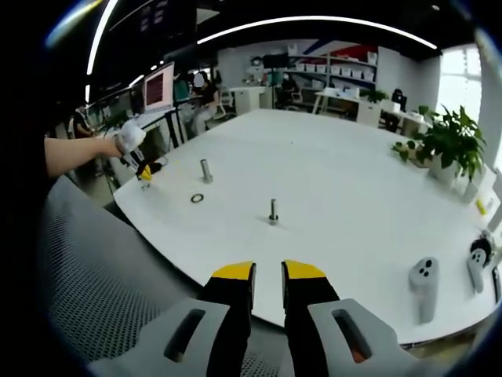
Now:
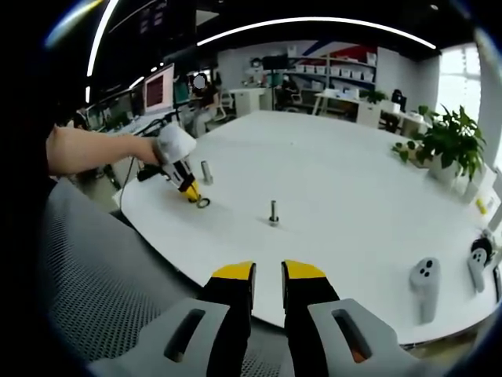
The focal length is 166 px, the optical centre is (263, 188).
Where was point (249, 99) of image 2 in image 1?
[249, 97]
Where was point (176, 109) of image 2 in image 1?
[175, 107]
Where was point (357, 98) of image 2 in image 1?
[357, 97]
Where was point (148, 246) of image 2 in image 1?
[148, 245]
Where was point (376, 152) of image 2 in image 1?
[376, 152]
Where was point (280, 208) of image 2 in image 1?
[279, 207]
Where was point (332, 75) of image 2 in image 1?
[332, 73]
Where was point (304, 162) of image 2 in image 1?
[304, 161]
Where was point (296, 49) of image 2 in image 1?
[297, 47]
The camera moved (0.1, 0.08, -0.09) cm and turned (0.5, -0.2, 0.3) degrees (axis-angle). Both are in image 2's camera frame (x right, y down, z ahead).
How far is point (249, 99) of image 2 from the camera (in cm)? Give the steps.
Same point in image 1: (249, 97)
Lens distortion: too large to triangulate
Depth by eye ≈ 325.2 cm
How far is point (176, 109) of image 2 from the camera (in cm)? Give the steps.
Same point in image 1: (175, 107)
Lens distortion: too large to triangulate
Depth by eye ≈ 66.2 cm
